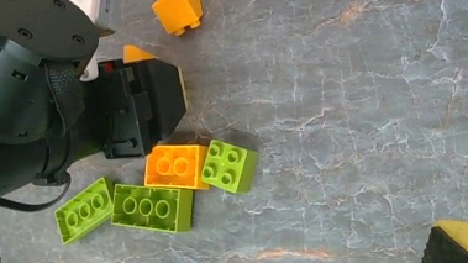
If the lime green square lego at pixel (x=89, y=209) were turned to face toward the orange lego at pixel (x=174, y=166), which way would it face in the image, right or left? Right.
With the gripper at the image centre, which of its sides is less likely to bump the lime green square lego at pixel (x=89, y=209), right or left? Right.
